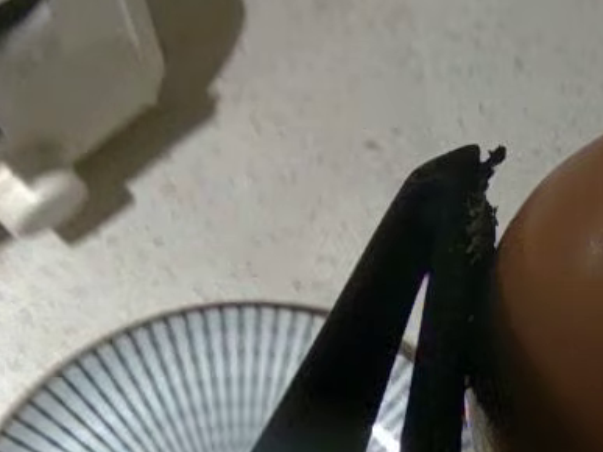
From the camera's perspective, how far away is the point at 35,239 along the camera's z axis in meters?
0.405

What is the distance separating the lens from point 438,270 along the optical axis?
10.5 centimetres

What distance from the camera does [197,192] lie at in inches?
16.27

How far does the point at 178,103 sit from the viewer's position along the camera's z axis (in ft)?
1.391

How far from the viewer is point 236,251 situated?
40.7 centimetres

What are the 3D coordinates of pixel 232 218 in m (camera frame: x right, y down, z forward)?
(-0.024, -0.003, 0.411)

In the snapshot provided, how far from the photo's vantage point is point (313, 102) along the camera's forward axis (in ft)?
1.399

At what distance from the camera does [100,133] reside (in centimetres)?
37.4

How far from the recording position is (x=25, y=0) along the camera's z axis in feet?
0.873

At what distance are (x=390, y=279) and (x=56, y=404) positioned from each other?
280mm

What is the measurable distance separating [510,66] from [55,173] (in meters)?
0.192

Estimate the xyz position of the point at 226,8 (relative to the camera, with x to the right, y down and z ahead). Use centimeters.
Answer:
(-2.8, -9.0, 43.7)

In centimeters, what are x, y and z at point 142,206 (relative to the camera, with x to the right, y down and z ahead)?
(-5.7, -0.7, 41.1)

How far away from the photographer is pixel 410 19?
1.442ft

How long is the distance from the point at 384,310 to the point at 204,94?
0.336 metres

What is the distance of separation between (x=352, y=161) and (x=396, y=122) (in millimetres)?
26
